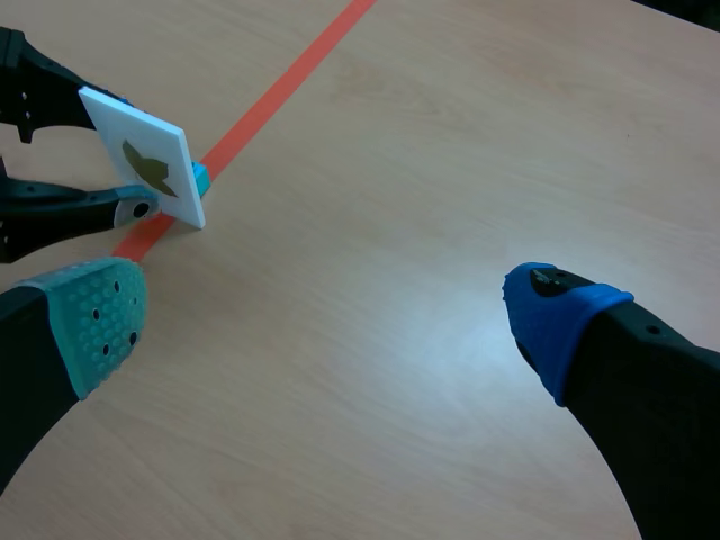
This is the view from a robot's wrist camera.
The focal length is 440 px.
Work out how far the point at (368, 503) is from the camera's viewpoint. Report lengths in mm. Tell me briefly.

I'd estimate 251 millimeters.

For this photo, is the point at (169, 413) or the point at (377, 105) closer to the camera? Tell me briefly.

Pretty sure it's the point at (169, 413).

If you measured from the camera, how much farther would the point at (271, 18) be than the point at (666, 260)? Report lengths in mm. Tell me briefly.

Looks like 91 millimeters.

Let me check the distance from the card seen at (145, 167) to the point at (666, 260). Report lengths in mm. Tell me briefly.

It comes to 387 millimeters.

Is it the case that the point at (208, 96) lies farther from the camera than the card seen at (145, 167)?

yes

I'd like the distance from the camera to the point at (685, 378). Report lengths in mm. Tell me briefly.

Estimated at 64 millimeters.

